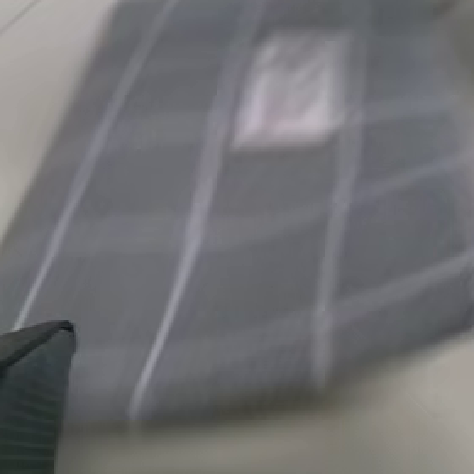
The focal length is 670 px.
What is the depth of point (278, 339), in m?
0.14
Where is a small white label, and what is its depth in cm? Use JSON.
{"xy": [293, 90], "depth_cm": 22.0}
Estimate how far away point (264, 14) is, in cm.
26.3
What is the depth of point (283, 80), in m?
0.23
